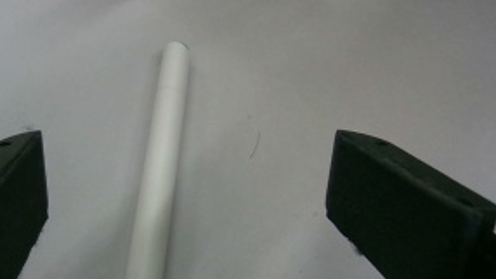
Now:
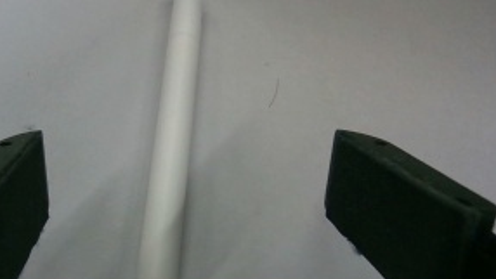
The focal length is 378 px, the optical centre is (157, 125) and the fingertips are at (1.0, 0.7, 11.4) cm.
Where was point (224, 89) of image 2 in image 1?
[208, 139]
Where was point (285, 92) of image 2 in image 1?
[266, 144]
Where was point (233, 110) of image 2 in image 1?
[216, 159]
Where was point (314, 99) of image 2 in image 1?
[294, 151]
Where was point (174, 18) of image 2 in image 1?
[162, 69]
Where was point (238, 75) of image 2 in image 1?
[222, 126]
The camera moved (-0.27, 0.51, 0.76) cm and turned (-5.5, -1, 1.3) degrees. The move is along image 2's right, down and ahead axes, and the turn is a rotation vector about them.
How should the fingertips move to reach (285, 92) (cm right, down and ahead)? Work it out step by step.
Match in image 1: (266, 144)
Lens distortion: small
Without the rotation = (266, 144) rotated by (5.5, 1, -1.3) degrees = (273, 105)
Parallax in y = 105 − 92 = 13 px
Pixels from centre = 105 − 125 = -20 px
Depth = (focal length × move down − pixels from centre × move ahead) / parallax = (378 × 0.51 − (-20) × 0.76) / 13 = (192.78 − (-15.2)) / 13 = 207.98 / 13 = 16.0 cm
Right of the camera = (x − centre x) × depth / focal length = (285 − 157) × 16.0 / 378 = 5.4 cm
Down from the camera = (y − centre y) × depth / focal length = (92 − 125) × 16.0 / 378 = -1.4 cm
From the fingertips = (right, down, depth) − fingertips = (5.4, -1.4, 16.0) − (1.0, 0.7, 11.4) = (4.4, -2.1, 4.6) cm
Would the fingertips close on that exact spot? no
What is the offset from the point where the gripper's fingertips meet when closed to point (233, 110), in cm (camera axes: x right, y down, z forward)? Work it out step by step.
Match in image 1: (216, 159)
Lens distortion: small, but the shift is too small to rely on once the turn is undone
Depth by eye ≈ 14.6 cm
Right of the camera = (x − centre x) × depth / focal length = (233 − 157) × 14.6 / 378 = 2.9 cm
Down from the camera = (y − centre y) × depth / focal length = (110 − 125) × 14.6 / 378 = -0.6 cm
From the fingertips = (right, down, depth) − fingertips = (2.9, -0.6, 14.6) − (1.0, 0.7, 11.4) = (1.9, -1.3, 3.2) cm
Would the fingertips close on that exact spot? no
